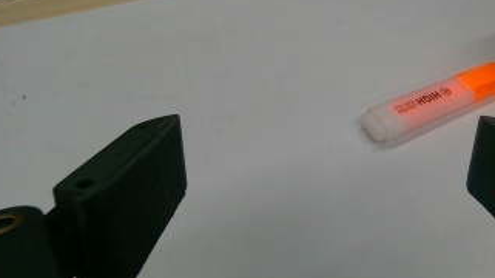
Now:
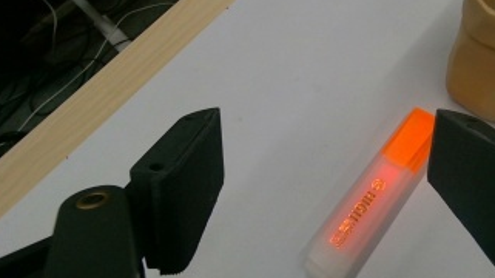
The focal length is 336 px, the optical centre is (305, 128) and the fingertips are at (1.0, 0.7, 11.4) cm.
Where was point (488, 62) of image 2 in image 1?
out of view
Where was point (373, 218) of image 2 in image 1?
[437, 108]
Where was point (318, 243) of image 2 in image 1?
[384, 105]
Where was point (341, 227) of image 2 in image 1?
[406, 102]
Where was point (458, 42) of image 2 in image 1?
out of view
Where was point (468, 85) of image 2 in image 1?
out of view
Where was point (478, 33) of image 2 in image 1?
out of view
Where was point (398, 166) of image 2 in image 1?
[466, 87]
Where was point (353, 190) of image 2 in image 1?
[424, 88]
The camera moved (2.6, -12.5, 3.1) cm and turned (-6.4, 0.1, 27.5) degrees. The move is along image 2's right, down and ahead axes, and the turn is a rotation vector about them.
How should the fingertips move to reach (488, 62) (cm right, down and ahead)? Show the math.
In image 1: out of view, so can't triangulate
Depth by eye ≈ 17.3 cm
Right of the camera = (x - centre x) × depth / focal length = (488 - 305) × 17.3 / 336 = 9.4 cm
Down from the camera = (y - centre y) × depth / focal length = (62 - 128) × 17.3 / 336 = -3.4 cm
From the fingertips = (right, down, depth) - fingertips = (9.4, -3.4, 17.3) - (1.0, 0.7, 11.4) = (8.4, -4.1, 5.9) cm
Between the fingers? no
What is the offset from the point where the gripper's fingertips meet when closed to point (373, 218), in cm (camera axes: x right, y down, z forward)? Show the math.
In image 1: (437, 108)
Lens distortion: small
Without the rotation = (437, 108) rotated by (6.4, -0.1, -27.5) degrees = (406, 11)
Parallax in y = 11 - 218 = -207 px
Pixels from centre = 11 - 128 = -117 px
Depth = (focal length × move down - pixels from centre × move ahead) / parallax = (336 × (-12.5) - (-117) × 3.1) / (-207) = (-4200 - (-362.7)) / (-207) = -3837.3 / (-207) = 18.5 cm
Right of the camera = (x - centre x) × depth / focal length = (373 - 305) × 18.5 / 336 = 3.7 cm
Down from the camera = (y - centre y) × depth / focal length = (218 - 128) × 18.5 / 336 = 5.0 cm
From the fingertips = (right, down, depth) - fingertips = (3.7, 5.0, 18.5) - (1.0, 0.7, 11.4) = (2.7, 4.3, 7.1) cm
Between the fingers? no
